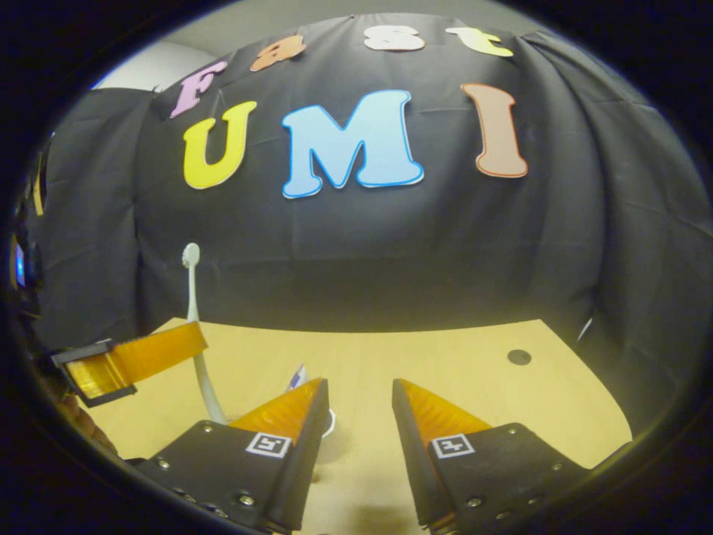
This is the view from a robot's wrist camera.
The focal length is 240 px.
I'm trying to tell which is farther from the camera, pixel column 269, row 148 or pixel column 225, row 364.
Pixel column 269, row 148 sits farther back.
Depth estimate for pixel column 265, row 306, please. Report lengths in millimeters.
647 millimeters from the camera.
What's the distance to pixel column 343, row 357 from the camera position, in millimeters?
About 445 millimeters from the camera.
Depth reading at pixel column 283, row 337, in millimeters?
Its depth is about 522 millimeters.
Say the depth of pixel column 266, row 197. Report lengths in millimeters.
574 millimeters, roughly.
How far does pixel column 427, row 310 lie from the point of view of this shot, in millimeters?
Somewhere near 557 millimeters.
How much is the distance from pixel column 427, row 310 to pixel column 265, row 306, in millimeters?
approx 448 millimeters
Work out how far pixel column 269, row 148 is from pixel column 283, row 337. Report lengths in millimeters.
roughly 560 millimeters
